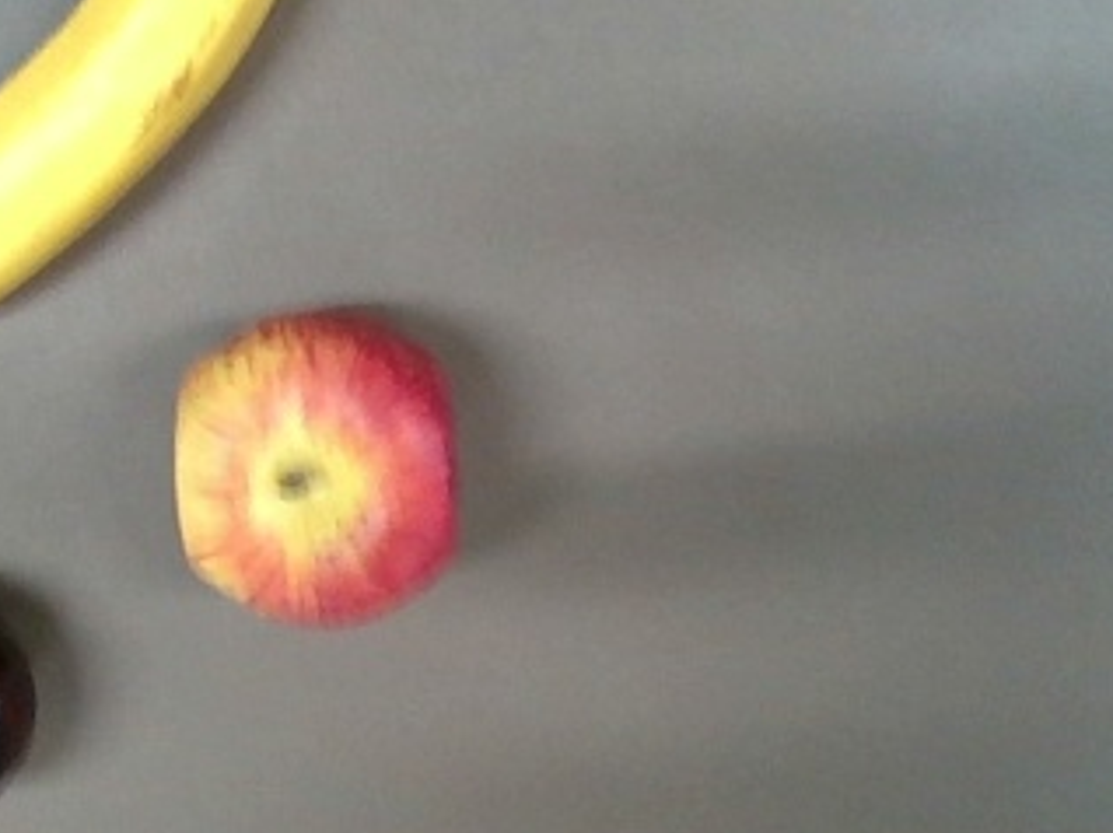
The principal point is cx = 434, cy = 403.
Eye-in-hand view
**If the camera's axes are x right, y down, z forward, what are the coordinates of the apple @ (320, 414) relative to the camera, in inches?**
[-1.0, 0.1, 11.4]

**Taking the camera as the origin, where is the banana? Express it as x, y, z in inches along x right, y down, z forward.**
[-3.5, -2.1, 12.1]

